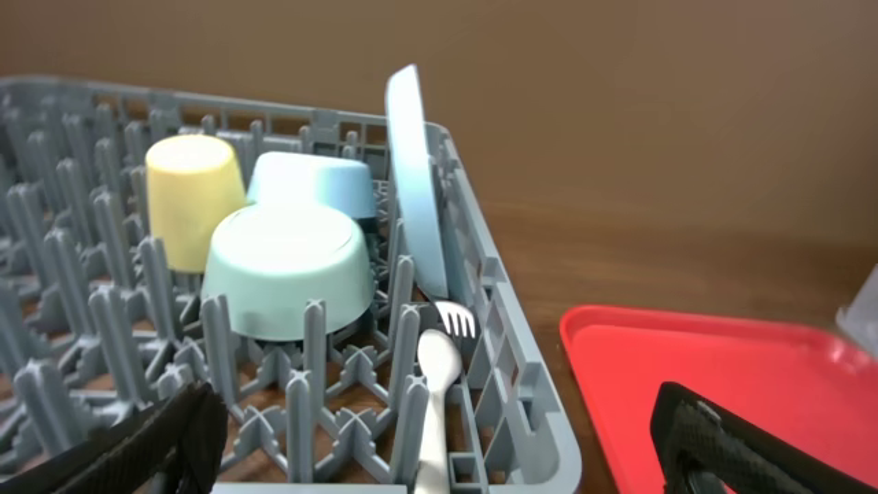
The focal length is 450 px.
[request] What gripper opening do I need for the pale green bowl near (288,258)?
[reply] Just about 4.1 inches.
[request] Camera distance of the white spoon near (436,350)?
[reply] It's about 11.8 inches away.
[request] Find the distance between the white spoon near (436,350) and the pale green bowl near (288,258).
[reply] Estimated: 4.5 inches.
